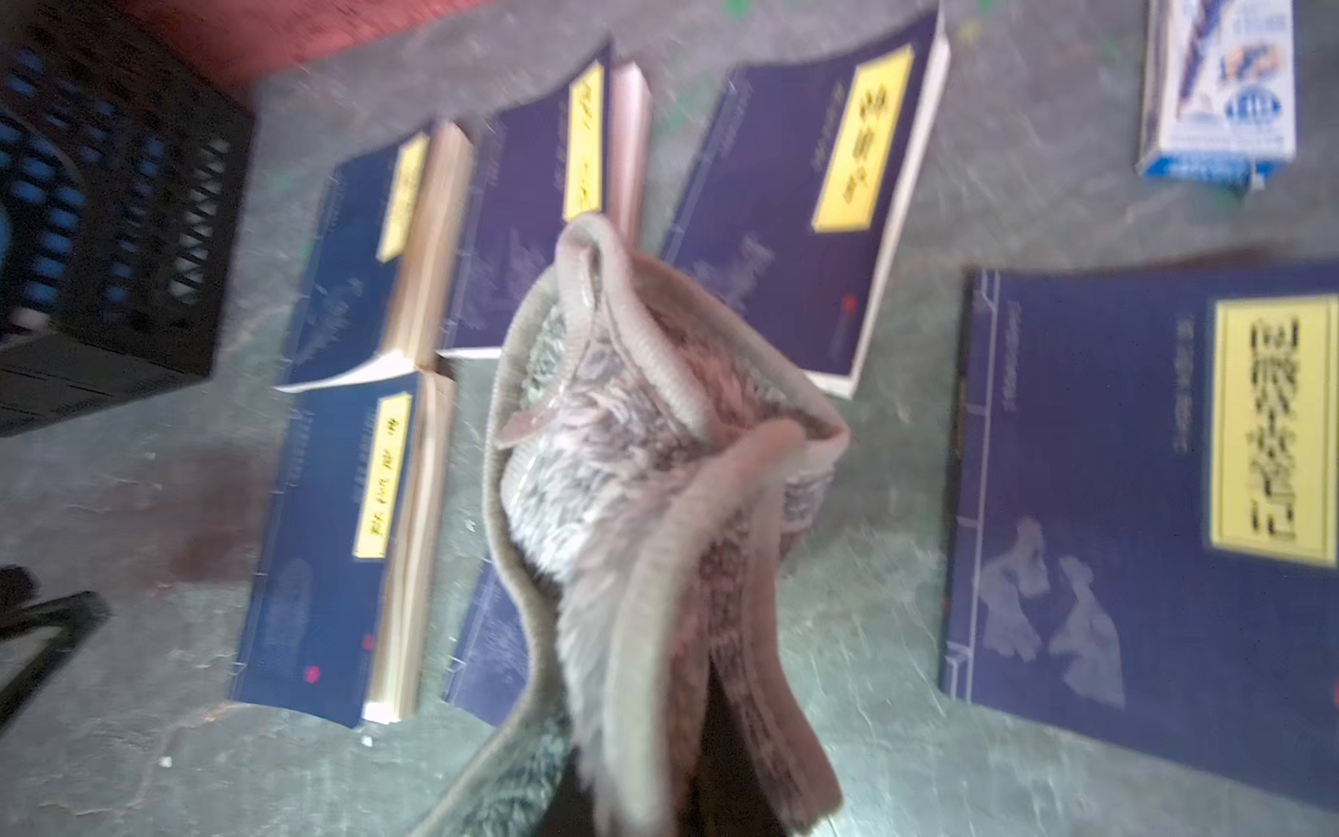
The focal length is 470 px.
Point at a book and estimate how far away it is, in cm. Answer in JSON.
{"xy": [1146, 579], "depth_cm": 18.7}
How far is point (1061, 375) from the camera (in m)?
0.215
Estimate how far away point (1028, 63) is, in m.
0.272
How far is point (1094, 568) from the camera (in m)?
0.194
